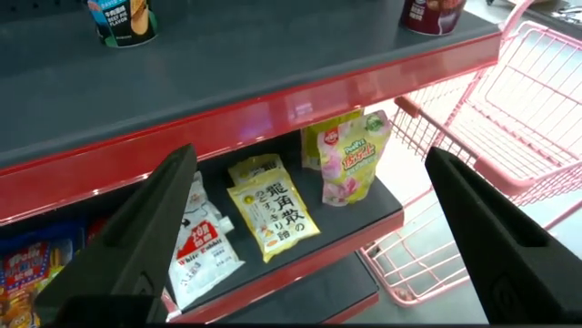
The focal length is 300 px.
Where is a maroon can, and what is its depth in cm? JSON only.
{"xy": [431, 16], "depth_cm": 33.9}
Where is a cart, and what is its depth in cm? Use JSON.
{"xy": [497, 115], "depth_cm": 78.6}
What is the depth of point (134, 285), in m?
0.075
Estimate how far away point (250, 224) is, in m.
0.621
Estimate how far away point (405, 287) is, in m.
1.034
